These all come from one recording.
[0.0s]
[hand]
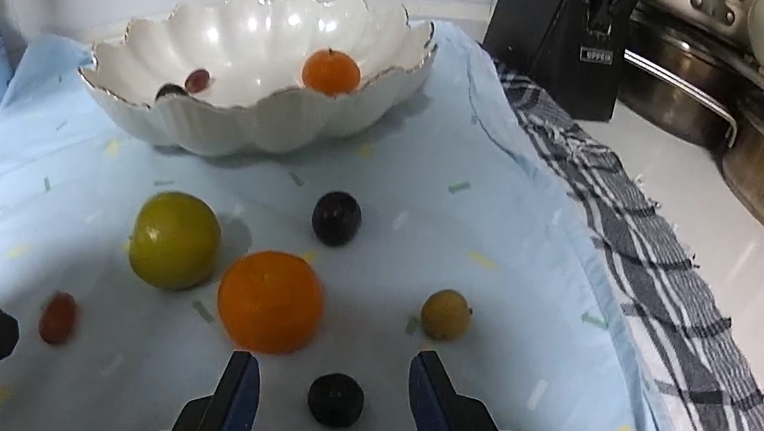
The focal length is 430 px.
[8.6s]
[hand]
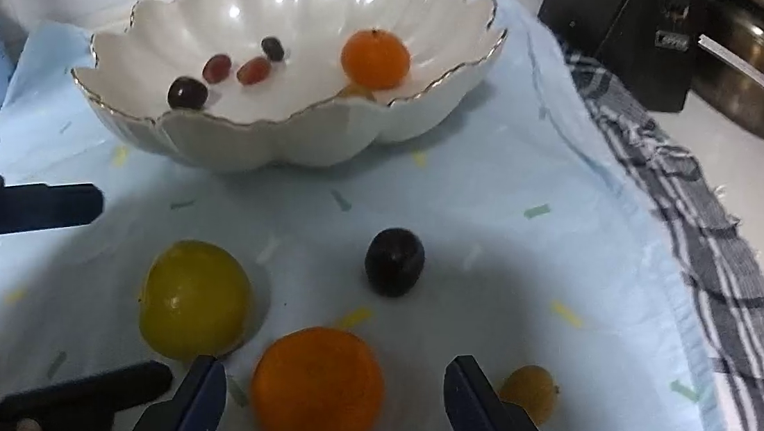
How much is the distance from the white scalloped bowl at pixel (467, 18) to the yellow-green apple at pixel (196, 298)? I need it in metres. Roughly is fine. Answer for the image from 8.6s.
0.26 m or so.
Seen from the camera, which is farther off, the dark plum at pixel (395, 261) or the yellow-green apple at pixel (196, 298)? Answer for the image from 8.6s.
Farther: the dark plum
